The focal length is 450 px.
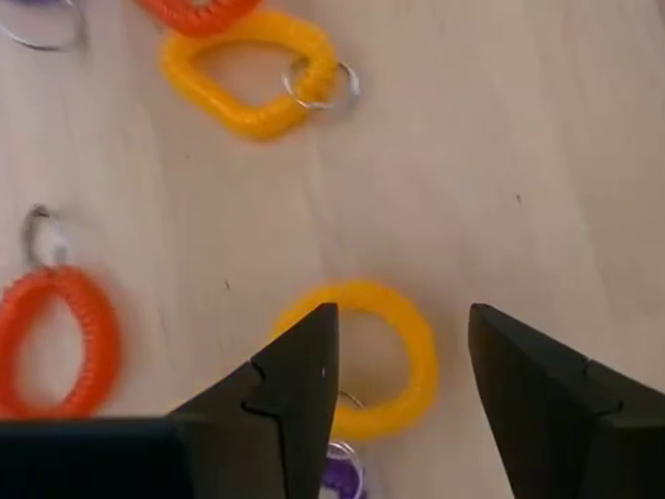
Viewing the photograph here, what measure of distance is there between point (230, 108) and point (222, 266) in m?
0.054

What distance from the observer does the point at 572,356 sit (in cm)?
7.2

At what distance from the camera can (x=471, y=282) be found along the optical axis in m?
0.154

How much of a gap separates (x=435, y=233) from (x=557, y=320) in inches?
2.04

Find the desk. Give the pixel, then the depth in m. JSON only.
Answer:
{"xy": [550, 167], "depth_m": 0.152}

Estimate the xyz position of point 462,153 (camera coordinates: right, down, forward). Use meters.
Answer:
(0.046, -0.034, 0.155)

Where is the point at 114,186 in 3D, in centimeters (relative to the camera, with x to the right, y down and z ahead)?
(-7.6, -2.2, 16.4)

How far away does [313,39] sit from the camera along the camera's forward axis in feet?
0.502

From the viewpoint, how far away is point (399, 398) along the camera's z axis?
146 millimetres

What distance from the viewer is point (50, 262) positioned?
16.4 centimetres

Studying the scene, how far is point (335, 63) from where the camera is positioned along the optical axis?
157 mm

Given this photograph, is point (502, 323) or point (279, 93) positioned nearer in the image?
point (502, 323)

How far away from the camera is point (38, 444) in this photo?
0.035m

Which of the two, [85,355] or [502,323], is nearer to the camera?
[502,323]

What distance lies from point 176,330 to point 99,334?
24mm

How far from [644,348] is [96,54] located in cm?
21.9

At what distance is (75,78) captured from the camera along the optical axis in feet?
0.543
